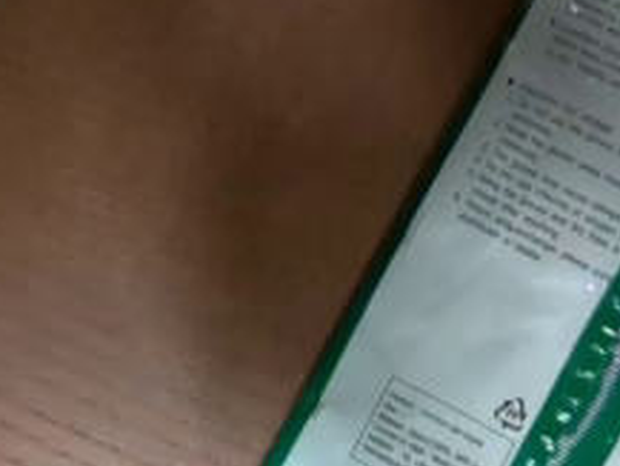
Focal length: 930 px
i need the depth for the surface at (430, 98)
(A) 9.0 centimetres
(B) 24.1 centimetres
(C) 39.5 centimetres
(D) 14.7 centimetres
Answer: (B)
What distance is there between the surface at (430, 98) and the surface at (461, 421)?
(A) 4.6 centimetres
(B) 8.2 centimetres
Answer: (B)
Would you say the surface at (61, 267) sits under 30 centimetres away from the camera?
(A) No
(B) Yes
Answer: (B)
